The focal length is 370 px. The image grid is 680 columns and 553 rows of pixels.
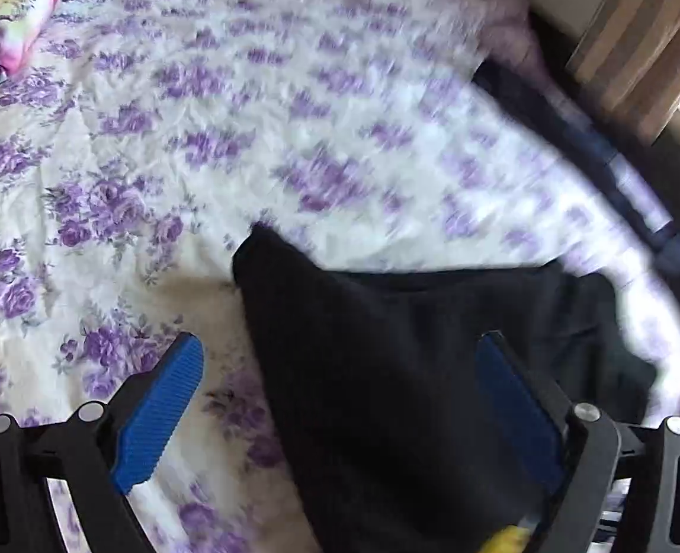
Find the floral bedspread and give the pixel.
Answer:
(224, 115)

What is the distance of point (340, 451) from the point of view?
0.148 m

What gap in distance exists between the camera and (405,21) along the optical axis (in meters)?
0.517

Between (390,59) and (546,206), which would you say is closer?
(546,206)

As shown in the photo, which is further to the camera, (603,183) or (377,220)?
(603,183)

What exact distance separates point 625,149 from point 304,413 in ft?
3.045

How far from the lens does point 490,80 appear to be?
1.586 ft

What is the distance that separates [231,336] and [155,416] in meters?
0.099

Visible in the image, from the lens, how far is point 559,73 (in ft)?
2.200

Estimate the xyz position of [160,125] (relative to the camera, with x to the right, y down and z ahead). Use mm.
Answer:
(-136, -111, 235)

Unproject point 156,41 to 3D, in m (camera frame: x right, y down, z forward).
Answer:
(-0.198, -0.245, 0.294)

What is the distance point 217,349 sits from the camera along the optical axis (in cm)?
17.1

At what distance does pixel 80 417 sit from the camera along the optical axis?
6.5cm

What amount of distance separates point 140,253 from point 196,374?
0.354 ft

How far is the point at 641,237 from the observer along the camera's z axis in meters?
0.412

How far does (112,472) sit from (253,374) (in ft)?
0.381

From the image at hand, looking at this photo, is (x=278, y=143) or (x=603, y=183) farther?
(x=603, y=183)

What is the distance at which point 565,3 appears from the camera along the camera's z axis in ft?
2.062
